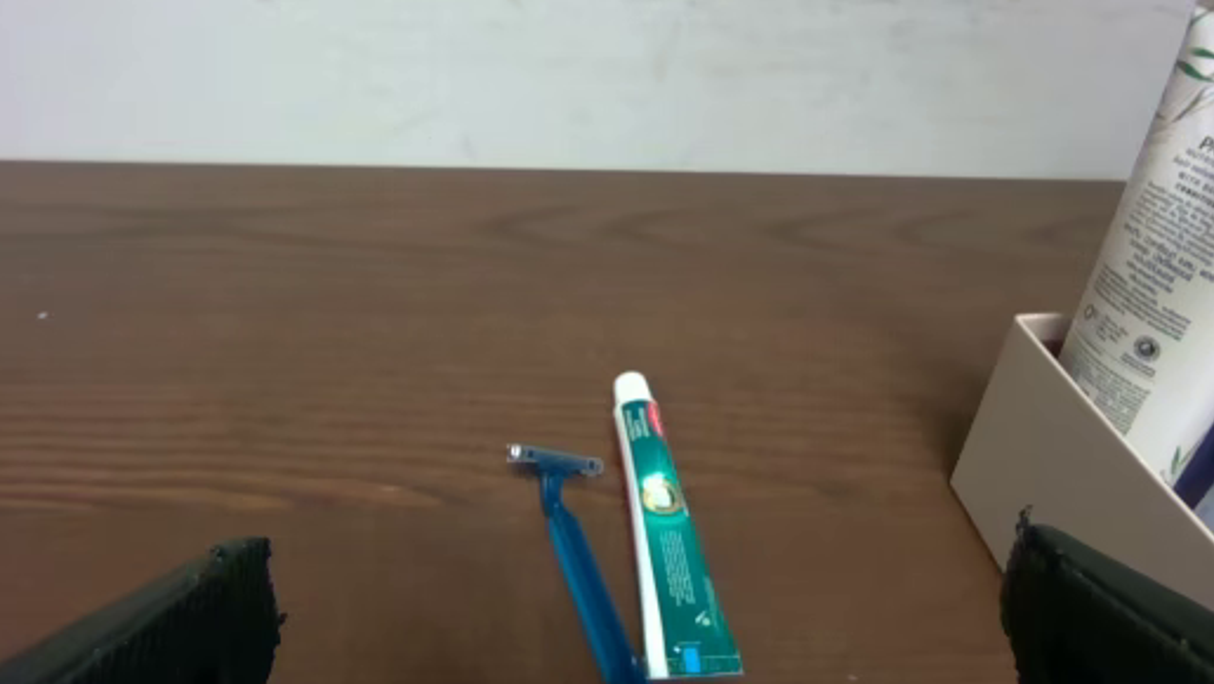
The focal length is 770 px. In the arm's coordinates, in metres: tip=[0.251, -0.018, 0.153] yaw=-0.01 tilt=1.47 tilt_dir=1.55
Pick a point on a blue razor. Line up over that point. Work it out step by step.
Blue razor: at (623, 673)
Where the gripper would land: below the image
Error right in the image ≈ 0.012 m
Error up in the image ≈ 0.089 m
Image right, in the arm's axes = (cos(yaw), sin(yaw)) = (cos(-0.01), sin(-0.01)) = (1.000, -0.010)
Image up, in the arm's axes = (-sin(yaw), cos(yaw)) = (0.010, 1.000)
Move = error right · image right + error up · image up = 0.012 · (1.000, -0.010) + 0.089 · (0.010, 1.000) = (0.013, 0.089) m
Target = tip + move = (0.251, -0.018) + (0.013, 0.089) = (0.264, 0.071) m
Length of the move = √(0.013² + 0.089²) = 0.090 m
Lined up to begin with (within 0.02 m)? 0.090 ≥ 0.02, so no
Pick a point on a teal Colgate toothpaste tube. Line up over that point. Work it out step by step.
Teal Colgate toothpaste tube: at (684, 630)
Where the gripper would land: below the image
Error right in the image ≈ 0.033 m
Error up in the image ≈ 0.101 m
Image right, in the arm's axes = (cos(yaw), sin(yaw)) = (cos(-0.01), sin(-0.01)) = (1.000, -0.010)
Image up, in the arm's axes = (-sin(yaw), cos(yaw)) = (0.010, 1.000)
Move = error right · image right + error up · image up = 0.033 · (1.000, -0.010) + 0.101 · (0.010, 1.000) = (0.034, 0.101) m
Target = tip + move = (0.251, -0.018) + (0.034, 0.101) = (0.285, 0.083) m
Length of the move = √(0.034² + 0.101²) = 0.107 m
Lined up to begin with (within 0.02 m)? 0.107 ≥ 0.02, so no
